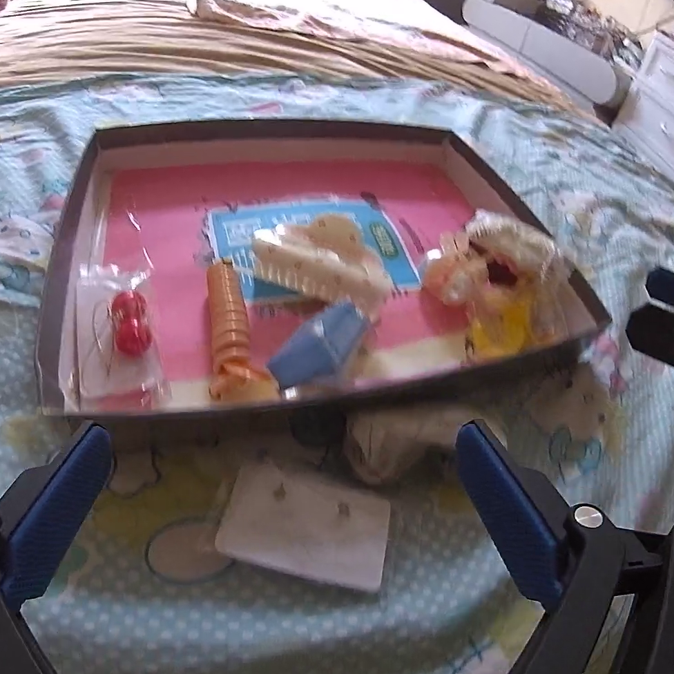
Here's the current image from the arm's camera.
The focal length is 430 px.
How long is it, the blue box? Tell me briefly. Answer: Around 48 millimetres long.
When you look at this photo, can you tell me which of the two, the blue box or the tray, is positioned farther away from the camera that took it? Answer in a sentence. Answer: The more distant is the tray.
